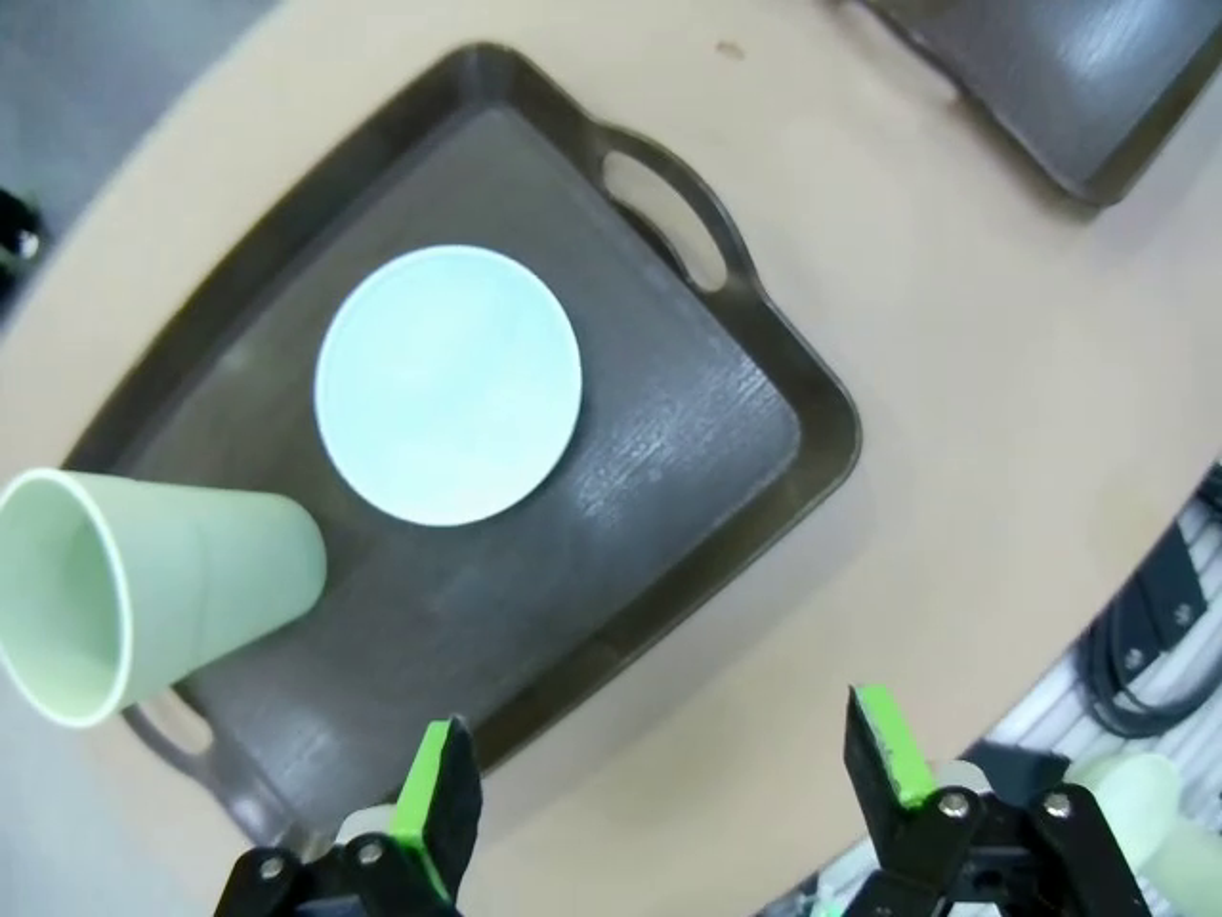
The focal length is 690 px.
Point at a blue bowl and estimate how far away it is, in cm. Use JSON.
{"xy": [447, 411], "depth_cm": 27.6}
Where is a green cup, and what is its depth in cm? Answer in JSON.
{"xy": [172, 581], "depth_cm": 19.4}
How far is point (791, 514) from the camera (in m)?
0.30
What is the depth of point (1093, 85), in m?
0.30
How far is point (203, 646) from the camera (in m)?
0.22
